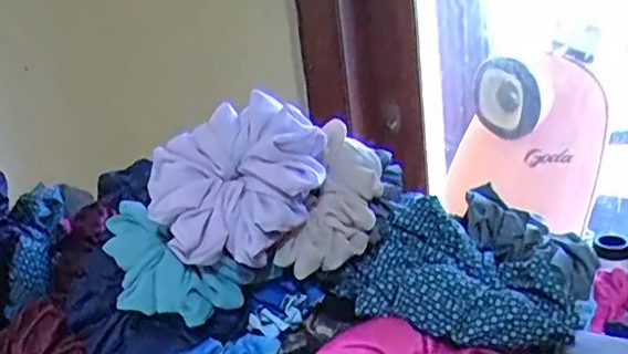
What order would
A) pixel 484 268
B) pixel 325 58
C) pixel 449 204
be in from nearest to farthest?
pixel 484 268, pixel 325 58, pixel 449 204

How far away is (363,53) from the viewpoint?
80.5 centimetres

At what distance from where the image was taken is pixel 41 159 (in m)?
0.807

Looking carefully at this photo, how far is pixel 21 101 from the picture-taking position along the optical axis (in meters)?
0.784

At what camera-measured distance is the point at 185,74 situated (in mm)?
704

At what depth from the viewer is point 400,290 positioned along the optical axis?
41.2 cm

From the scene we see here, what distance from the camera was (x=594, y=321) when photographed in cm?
51.7

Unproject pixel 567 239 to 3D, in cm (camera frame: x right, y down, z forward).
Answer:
(19.9, 4.9, 52.3)

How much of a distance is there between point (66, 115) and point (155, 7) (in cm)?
20.2

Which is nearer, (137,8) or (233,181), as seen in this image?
(233,181)

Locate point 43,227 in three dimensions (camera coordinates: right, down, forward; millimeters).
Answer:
(-251, 47, 619)

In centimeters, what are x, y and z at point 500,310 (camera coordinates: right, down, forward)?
(10.8, 7.7, 38.5)

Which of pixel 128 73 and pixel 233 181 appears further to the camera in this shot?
pixel 128 73

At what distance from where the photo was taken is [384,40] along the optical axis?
801mm

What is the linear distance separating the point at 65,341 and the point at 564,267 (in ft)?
1.206

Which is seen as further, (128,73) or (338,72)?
(338,72)

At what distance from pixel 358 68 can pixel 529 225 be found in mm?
362

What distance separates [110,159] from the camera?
790 mm

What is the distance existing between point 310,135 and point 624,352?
0.231m

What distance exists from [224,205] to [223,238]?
0.021 metres

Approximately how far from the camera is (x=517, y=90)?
1.177 meters

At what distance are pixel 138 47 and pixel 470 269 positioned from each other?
43.9 centimetres

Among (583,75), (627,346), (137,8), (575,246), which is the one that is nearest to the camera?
(627,346)
